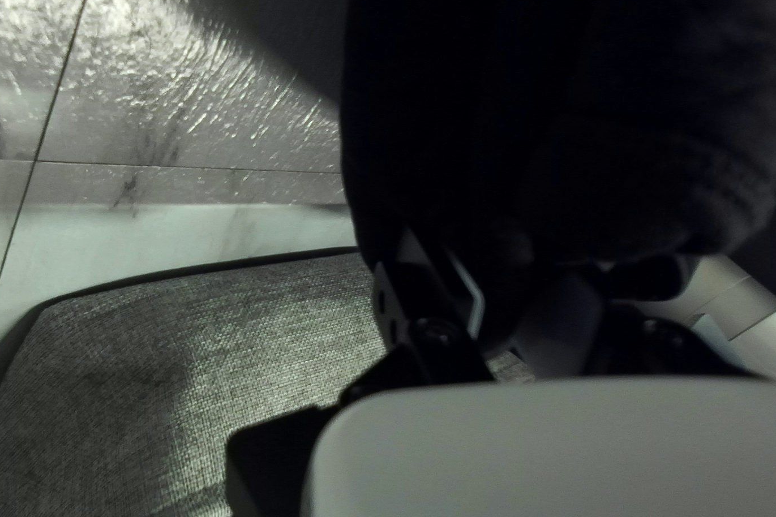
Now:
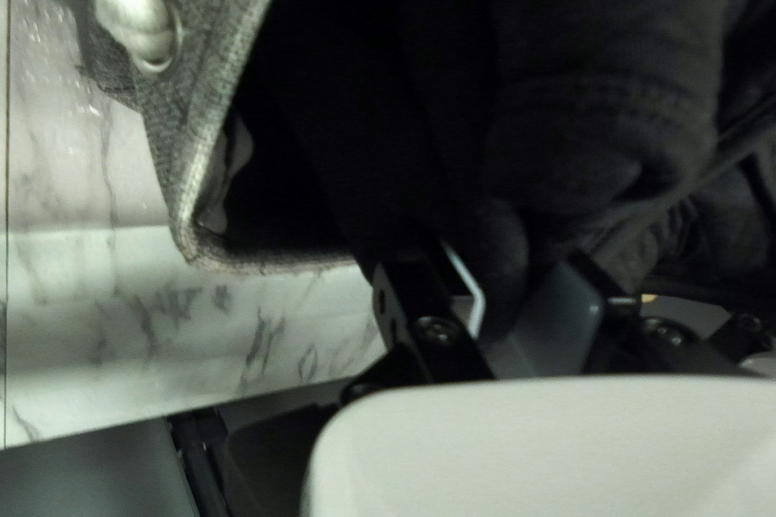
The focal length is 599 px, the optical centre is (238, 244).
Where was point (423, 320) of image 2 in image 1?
on the gripper
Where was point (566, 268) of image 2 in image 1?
on the gripper
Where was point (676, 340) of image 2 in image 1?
on the gripper
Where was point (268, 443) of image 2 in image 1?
on the gripper
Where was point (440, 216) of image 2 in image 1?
moved
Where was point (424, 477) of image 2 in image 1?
on the gripper
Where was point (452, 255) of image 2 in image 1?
on the gripper
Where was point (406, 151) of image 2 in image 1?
moved
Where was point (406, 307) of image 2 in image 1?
on the gripper
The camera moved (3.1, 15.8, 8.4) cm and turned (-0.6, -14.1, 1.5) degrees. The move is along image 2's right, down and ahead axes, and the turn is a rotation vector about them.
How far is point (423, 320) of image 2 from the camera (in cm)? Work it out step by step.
Same point in image 1: it moves with the camera, so can't triangulate
Estimated depth: about 11.4 cm
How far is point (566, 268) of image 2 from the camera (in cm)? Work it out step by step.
Same point in image 1: it moves with the camera, so can't triangulate
Estimated depth: about 12.7 cm
